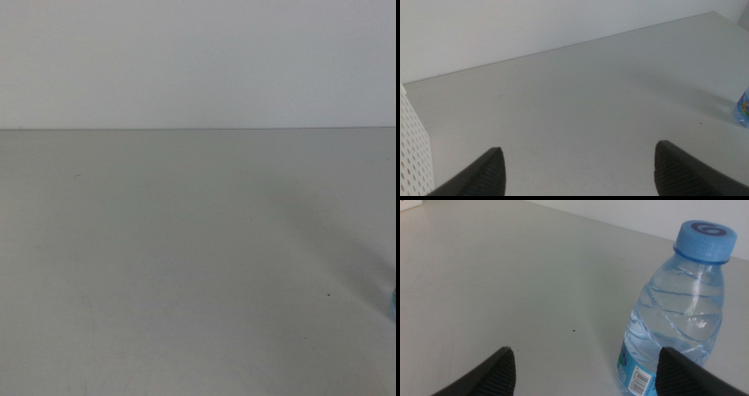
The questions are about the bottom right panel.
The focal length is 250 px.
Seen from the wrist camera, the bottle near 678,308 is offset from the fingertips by 6.0 centimeters right.
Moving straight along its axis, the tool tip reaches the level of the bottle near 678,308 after 4.7 centimeters.
